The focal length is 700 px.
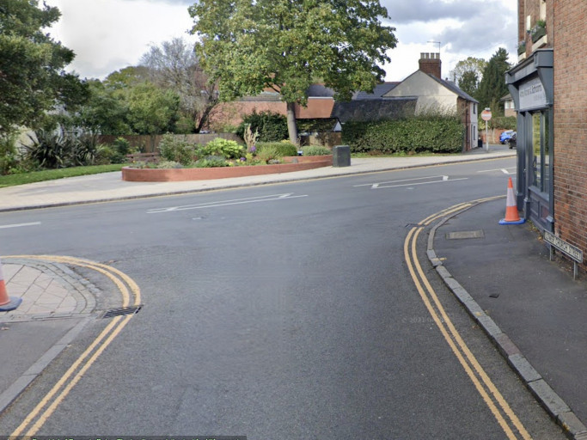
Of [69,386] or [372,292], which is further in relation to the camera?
[372,292]

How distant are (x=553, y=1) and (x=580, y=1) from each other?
2527mm

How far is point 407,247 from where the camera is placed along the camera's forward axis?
13.9 metres

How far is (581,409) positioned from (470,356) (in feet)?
5.86

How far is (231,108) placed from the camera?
191ft

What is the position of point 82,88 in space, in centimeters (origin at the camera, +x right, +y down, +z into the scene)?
(-935, -581, 3136)

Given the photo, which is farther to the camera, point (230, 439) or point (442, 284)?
point (442, 284)

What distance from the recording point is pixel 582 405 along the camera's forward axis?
599 centimetres

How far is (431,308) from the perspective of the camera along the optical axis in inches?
375

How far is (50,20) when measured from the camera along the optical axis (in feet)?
110

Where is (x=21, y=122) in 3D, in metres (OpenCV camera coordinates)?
(-10.85, -3.89, 28.34)

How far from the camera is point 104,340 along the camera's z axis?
8.53 metres

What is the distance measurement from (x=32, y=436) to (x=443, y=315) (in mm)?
5313

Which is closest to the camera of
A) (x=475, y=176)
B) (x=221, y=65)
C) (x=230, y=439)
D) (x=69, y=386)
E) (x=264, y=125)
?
(x=230, y=439)

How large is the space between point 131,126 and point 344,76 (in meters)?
16.8

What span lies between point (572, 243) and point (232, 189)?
16859 millimetres

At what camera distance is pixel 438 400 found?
6.38 metres

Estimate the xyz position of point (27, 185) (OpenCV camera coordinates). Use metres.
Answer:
(-11.08, -1.46, 29.67)

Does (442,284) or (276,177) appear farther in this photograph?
(276,177)

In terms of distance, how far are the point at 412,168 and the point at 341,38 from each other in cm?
939

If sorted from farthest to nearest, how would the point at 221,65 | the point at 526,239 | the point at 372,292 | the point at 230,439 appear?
the point at 221,65 → the point at 526,239 → the point at 372,292 → the point at 230,439

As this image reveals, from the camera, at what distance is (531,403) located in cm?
629

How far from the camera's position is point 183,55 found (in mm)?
61089
